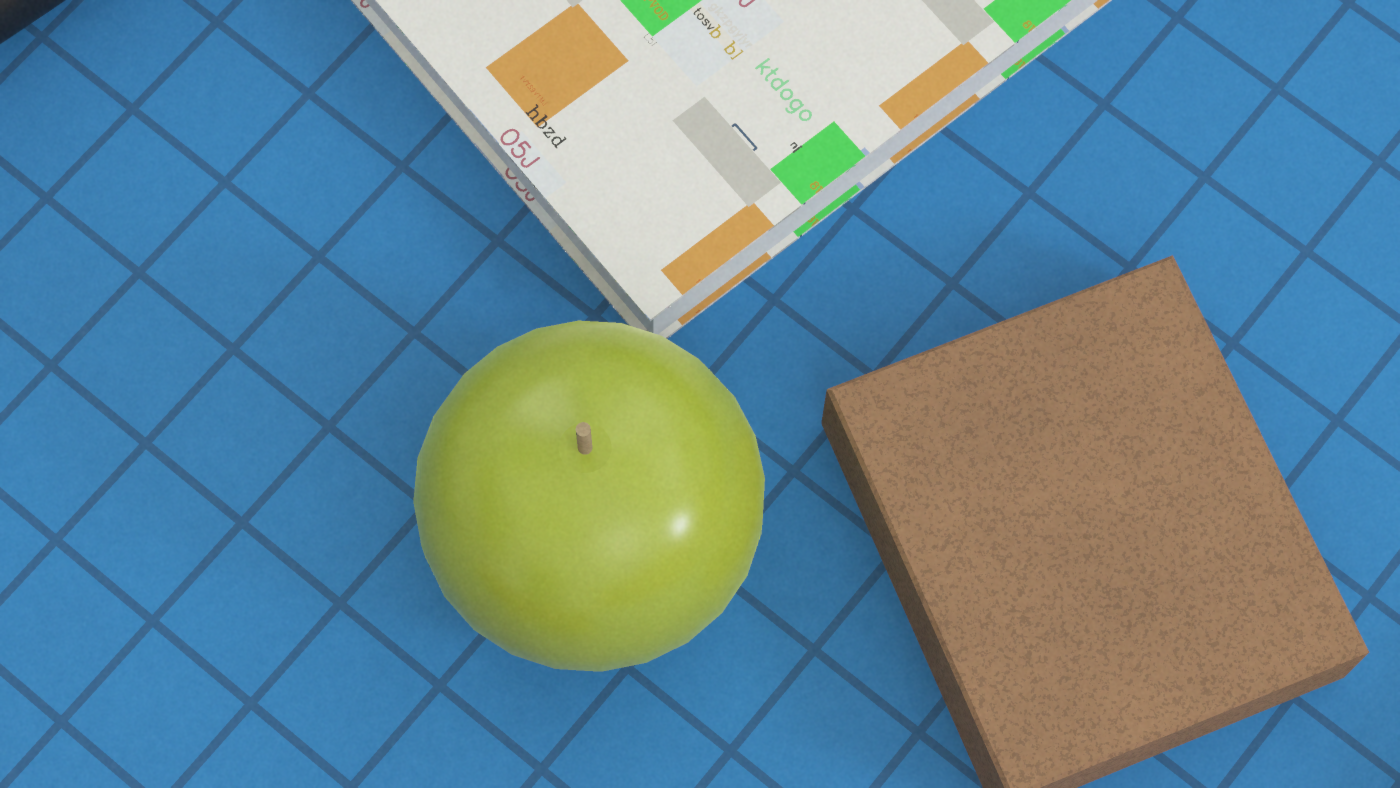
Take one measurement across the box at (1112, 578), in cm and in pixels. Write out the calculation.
Real span ≈ 8.4 cm
Endpoints: (999, 322), (1185, 742)
Span in pixels = √((1185 - 999)² + (742 - 322)²) = 459 px
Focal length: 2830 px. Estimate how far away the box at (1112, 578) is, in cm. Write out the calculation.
Distance from the camera = focal length · real span / span in pixels = 2830 · 8.4 / 459 = 51.8 cm
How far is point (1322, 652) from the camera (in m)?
0.51
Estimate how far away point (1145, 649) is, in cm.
50.5
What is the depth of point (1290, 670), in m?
0.50
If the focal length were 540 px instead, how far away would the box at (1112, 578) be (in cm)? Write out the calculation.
Distance from the camera = focal length · real span / span in pixels = 540 · 8.4 / 459 = 9.9 cm
